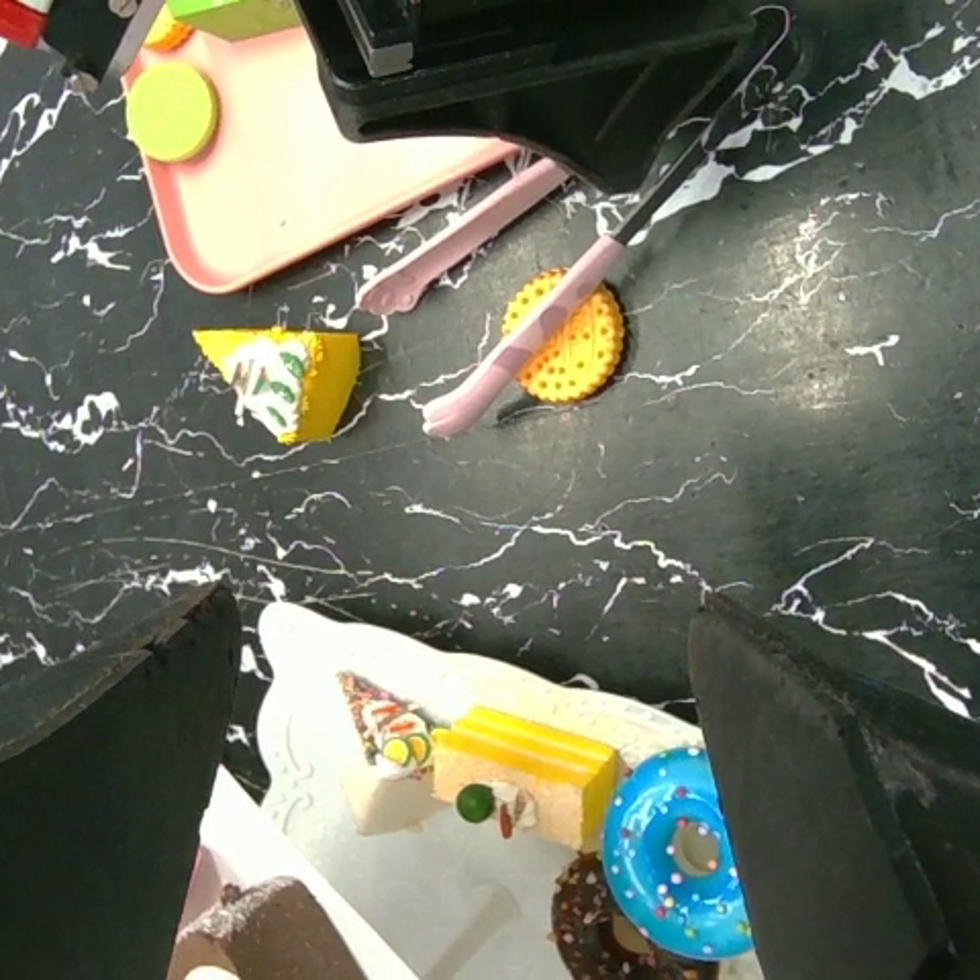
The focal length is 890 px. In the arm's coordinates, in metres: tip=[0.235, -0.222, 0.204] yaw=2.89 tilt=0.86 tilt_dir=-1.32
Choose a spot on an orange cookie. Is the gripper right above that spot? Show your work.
Orange cookie: at (572, 366)
Where the gripper would land: (733, 480)
Error right in the image ≈ -0.057 m
Error up in the image ≈ 0.039 m
Image right, in the arm's axes = (cos(yaw), sin(yaw)) = (cos(2.89), sin(2.89)) = (-0.969, 0.249)
Image up, in the arm's axes = (-sin(yaw), cos(yaw)) = (-0.249, -0.969)
Move = error right * image right + error up * image up = -0.057 * (-0.969, 0.249) + 0.039 * (-0.249, -0.969) = (0.046, -0.052) m
Target = tip + move = (0.235, -0.222) + (0.046, -0.052) = (0.281, -0.274) m
Distance to move = sqrt(0.046^2 + (-0.052)^2) = 0.069 m
Lined up (within 0.02 m)? 0.069 >= 0.02, so no
